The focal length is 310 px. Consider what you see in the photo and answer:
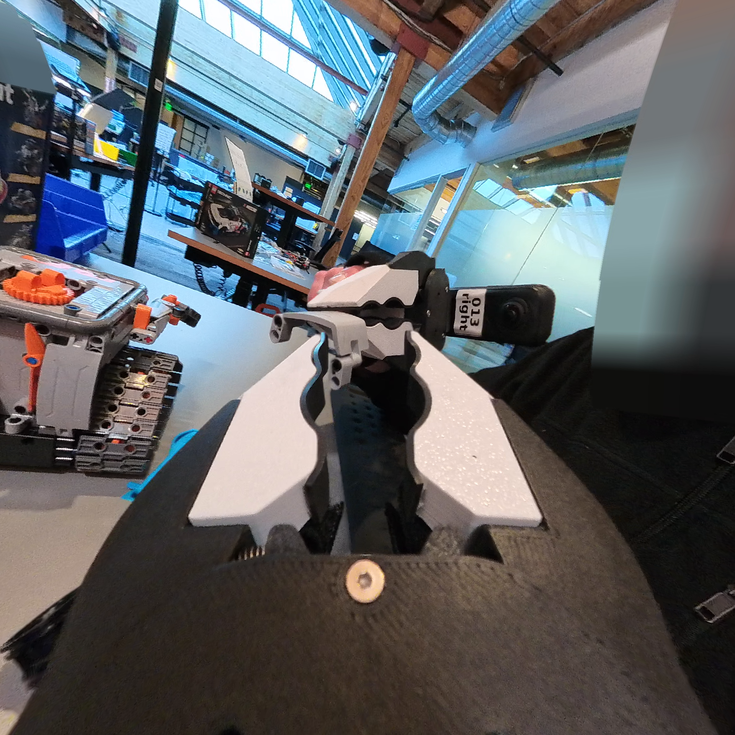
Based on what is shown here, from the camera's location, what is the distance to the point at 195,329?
0.47 meters

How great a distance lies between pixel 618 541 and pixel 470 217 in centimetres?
445.1

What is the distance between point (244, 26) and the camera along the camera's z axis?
489.5 centimetres

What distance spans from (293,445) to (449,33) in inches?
189.16

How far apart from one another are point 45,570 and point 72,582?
0.050ft

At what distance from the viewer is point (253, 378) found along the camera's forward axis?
42.0cm

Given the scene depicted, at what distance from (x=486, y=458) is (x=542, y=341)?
0.601 ft

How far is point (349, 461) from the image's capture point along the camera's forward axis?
1.070 feet

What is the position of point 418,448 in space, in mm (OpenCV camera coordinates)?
(13, 20, 77)

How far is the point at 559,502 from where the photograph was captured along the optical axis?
6.5 centimetres

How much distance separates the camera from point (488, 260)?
3.32 m

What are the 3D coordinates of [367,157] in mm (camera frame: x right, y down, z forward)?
(-2, -2418, 3558)

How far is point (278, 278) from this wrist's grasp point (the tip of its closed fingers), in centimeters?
155.2

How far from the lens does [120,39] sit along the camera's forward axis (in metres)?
4.78

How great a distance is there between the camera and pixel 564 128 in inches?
102.26

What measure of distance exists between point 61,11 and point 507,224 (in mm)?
7086

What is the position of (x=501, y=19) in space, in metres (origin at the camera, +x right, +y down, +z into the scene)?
(0.902, -2.339, 2.074)

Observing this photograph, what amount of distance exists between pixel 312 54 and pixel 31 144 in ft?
22.14

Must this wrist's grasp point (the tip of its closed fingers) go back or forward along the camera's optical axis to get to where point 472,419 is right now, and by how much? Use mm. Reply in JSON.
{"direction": "back", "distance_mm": 66}

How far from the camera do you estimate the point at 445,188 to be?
15.890 ft

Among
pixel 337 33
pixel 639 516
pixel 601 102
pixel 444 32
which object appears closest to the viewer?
pixel 639 516

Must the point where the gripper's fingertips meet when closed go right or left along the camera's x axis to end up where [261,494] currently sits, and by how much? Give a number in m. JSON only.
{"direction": "left", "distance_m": 0.023}

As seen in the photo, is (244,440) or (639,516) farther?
(639,516)

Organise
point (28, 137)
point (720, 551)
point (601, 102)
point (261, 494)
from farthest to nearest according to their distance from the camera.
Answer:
point (601, 102)
point (28, 137)
point (720, 551)
point (261, 494)

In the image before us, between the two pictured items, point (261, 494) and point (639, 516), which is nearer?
point (261, 494)

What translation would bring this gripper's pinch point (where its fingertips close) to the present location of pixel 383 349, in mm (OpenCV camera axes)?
(11, 4, 52)

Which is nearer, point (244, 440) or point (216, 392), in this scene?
point (244, 440)
